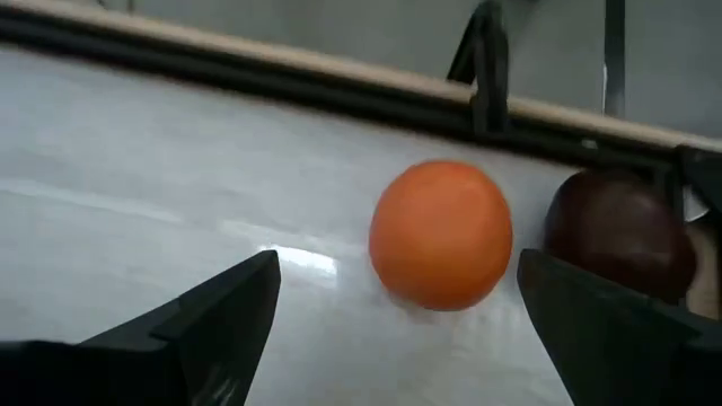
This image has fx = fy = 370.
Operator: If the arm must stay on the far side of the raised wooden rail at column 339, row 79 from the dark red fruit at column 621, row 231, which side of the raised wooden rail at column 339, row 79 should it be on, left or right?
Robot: left
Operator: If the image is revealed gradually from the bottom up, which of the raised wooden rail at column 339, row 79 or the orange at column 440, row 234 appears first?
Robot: the orange
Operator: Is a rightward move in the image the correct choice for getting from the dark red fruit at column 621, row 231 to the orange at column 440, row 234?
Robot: no
